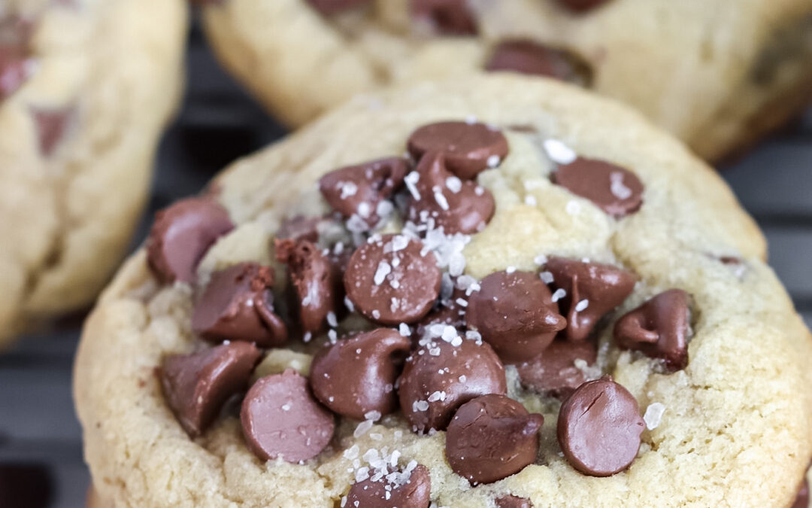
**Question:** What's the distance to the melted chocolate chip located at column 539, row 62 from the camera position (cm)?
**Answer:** I'd estimate 13.2 centimetres.

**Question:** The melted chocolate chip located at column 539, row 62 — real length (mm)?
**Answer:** Probably 12 millimetres.

